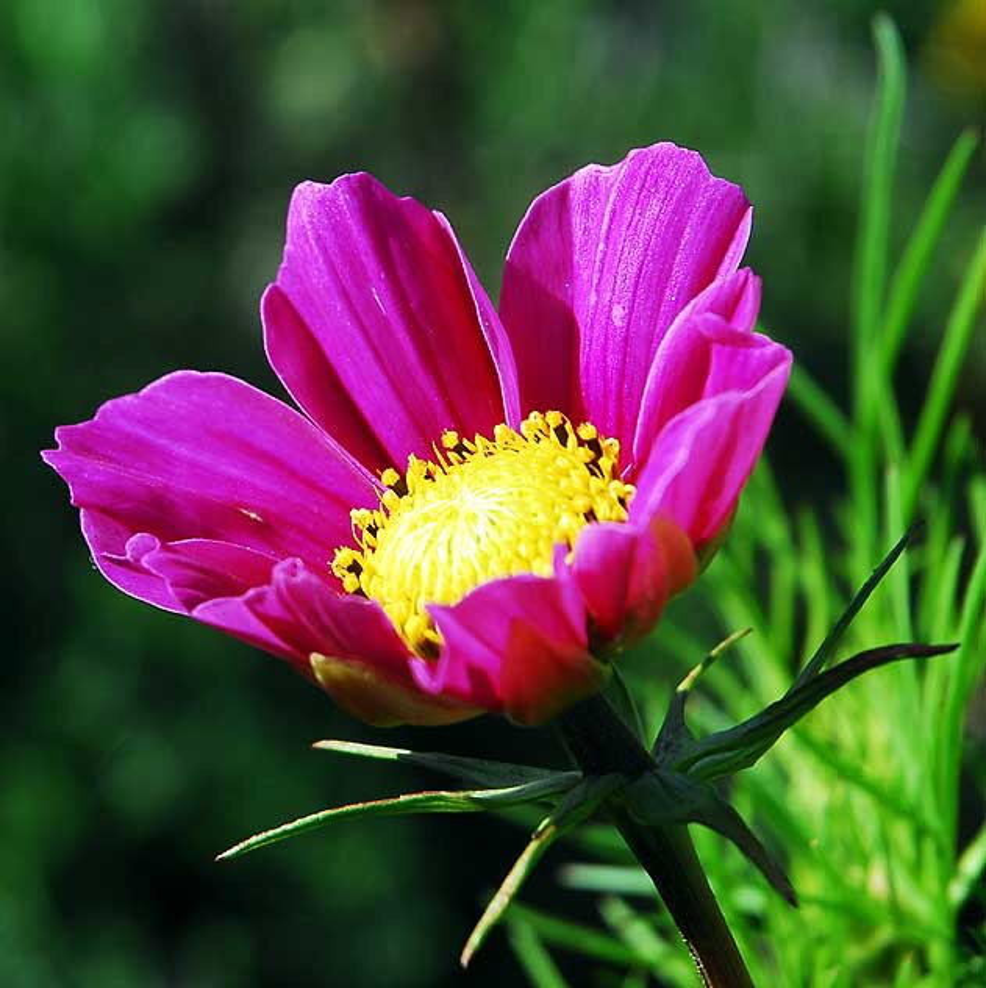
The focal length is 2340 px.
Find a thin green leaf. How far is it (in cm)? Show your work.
Location: (872, 282)
Opposite edges: (853, 572), (886, 19)
Apparent size = √((886 − 853)² + (572 − 19)²) = 554 px
Physical size ≈ 4.5 cm
Distance from the camera = focal length × physical size ÷ apparent size = 2340 × 4.5 ÷ 554 = 19.0 cm
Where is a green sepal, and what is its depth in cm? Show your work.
Location: (413, 807)
Opposite edges: (219, 857), (578, 776)
Apparent size = √((578 − 219)² + (857 − 776)²) = 368 px
Physical size ≈ 2.0 cm
Distance from the camera = focal length × physical size ÷ apparent size = 2340 × 2.0 ÷ 368 = 12.7 cm
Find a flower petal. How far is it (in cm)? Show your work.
Location: (203, 477)
Opposite edges: (47, 461), (372, 483)
Apparent size = √((372 − 47)² + (483 − 461)²) = 326 px
Physical size ≈ 2.2 cm
Distance from the camera = focal length × physical size ÷ apparent size = 2340 × 2.2 ÷ 326 = 15.8 cm
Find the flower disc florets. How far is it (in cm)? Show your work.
Location: (480, 518)
Opposite edges: (346, 590), (618, 443)
Apparent size = √((618 − 346)² + (590 − 443)²) = 309 px
Physical size ≈ 2.0 cm
Distance from the camera = focal length × physical size ÷ apparent size = 2340 × 2.0 ÷ 309 = 15.1 cm
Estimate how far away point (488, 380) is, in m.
0.162
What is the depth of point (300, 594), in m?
0.130
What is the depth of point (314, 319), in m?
0.158
